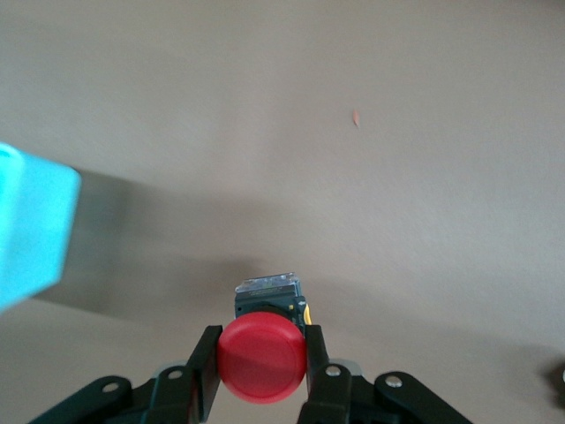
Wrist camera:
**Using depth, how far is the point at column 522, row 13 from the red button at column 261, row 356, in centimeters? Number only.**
31.2

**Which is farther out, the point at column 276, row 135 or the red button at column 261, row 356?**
point at column 276, row 135

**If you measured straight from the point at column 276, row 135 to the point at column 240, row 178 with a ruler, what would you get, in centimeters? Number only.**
4.4

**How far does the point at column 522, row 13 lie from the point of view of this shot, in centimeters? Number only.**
26.2

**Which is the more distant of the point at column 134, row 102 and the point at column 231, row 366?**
point at column 134, row 102

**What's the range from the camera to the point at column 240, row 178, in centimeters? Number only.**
26.8

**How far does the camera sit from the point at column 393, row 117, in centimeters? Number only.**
26.6

